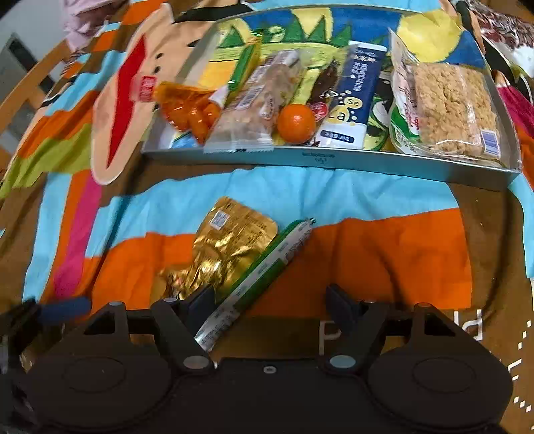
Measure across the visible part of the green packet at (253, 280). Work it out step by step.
True span ~ 1.8 cm
Edge pixels: (244, 272), (264, 289)
Span in the image = sqrt((264 - 244)**2 + (289 - 272)**2) = 26 px
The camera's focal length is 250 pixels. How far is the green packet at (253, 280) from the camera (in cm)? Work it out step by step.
Depth = focal length * true span / span in the image = 250 * 1.8 / 26 = 17.3 cm
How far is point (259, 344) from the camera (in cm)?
14.9
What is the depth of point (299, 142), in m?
0.187
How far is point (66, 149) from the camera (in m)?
0.258
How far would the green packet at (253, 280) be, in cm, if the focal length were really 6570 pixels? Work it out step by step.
Depth = focal length * true span / span in the image = 6570 * 1.8 / 26 = 454.8 cm
